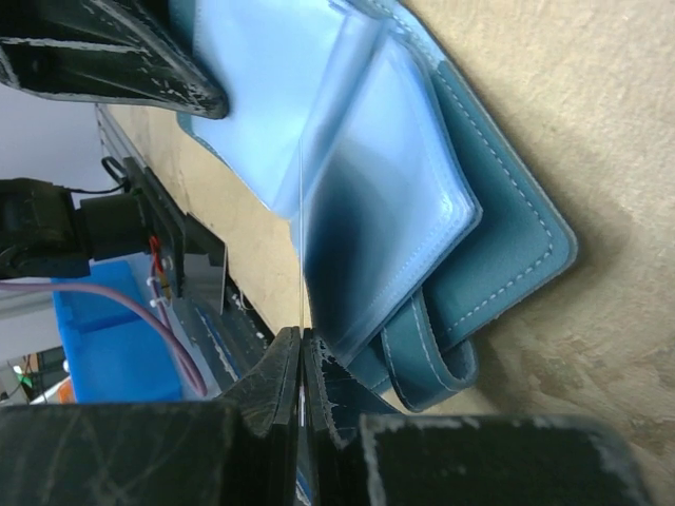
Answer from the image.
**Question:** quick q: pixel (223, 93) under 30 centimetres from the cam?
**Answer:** Yes.

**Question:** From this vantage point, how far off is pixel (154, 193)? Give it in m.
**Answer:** Pixel (154, 193) sits about 0.442 metres away.

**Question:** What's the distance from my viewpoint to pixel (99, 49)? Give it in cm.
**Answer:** Maybe 16.6 centimetres.

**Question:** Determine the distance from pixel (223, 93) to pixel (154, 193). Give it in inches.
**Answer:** ~12.0 inches

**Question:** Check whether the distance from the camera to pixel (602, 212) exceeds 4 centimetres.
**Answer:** Yes.

